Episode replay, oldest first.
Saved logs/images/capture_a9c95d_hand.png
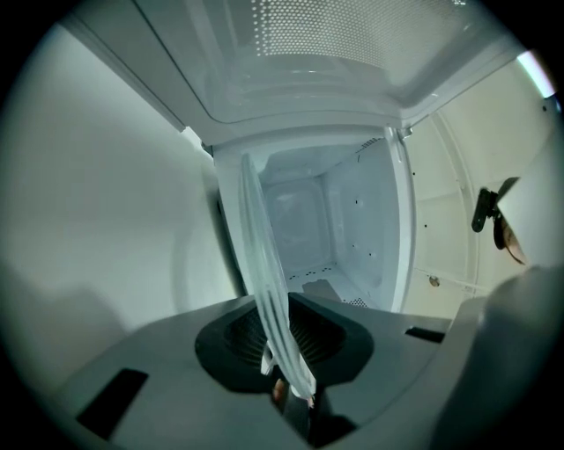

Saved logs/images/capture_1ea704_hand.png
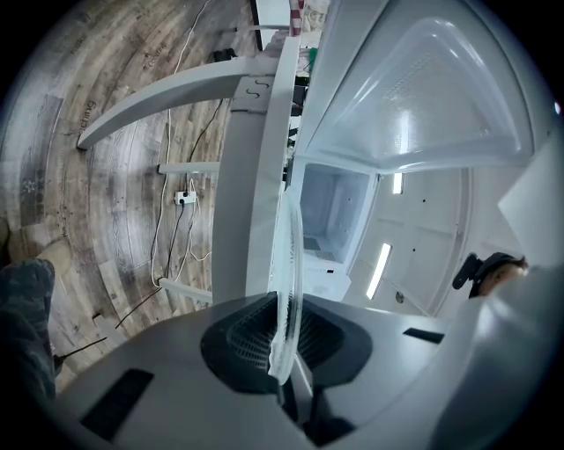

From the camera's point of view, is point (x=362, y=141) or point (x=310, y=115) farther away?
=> point (x=362, y=141)
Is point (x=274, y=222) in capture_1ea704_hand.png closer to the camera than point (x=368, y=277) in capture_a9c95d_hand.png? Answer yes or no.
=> yes
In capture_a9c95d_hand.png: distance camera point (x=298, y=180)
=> 34cm
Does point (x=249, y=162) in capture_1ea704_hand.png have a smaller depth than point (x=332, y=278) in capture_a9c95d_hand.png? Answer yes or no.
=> yes
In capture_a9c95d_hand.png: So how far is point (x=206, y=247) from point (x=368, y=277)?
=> 30cm
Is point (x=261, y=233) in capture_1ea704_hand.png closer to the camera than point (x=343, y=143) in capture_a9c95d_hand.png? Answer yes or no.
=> yes
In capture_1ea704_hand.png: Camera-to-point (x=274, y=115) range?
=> 10cm
